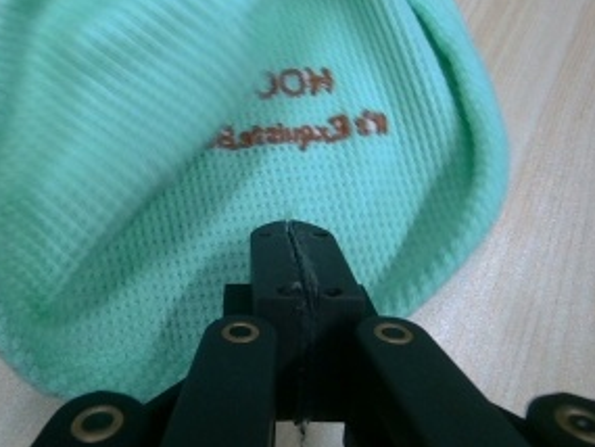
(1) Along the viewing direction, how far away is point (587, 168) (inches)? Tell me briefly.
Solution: 5.6 inches.
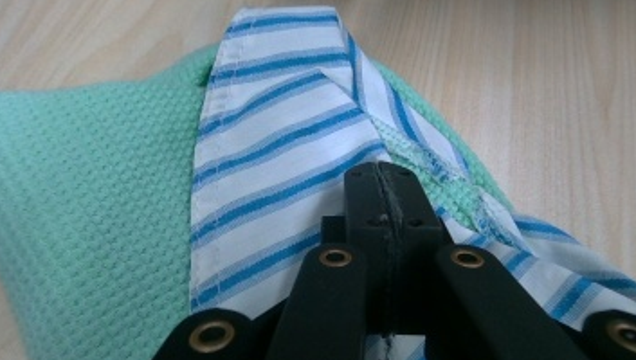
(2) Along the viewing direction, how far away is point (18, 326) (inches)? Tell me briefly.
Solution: 4.3 inches.
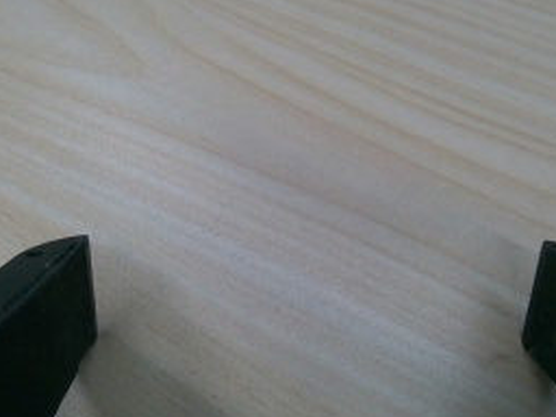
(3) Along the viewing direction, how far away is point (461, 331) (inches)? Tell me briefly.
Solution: 3.9 inches.
